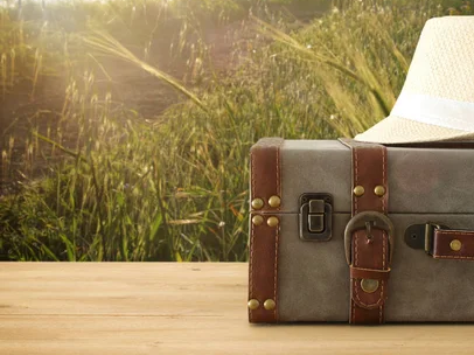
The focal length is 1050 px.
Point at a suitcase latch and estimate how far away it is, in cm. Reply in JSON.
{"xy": [315, 216], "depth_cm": 93.7}
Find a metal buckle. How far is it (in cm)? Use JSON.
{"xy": [367, 225], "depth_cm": 93.1}
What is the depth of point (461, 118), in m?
1.020
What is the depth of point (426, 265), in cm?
95.3
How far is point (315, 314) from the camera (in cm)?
95.0
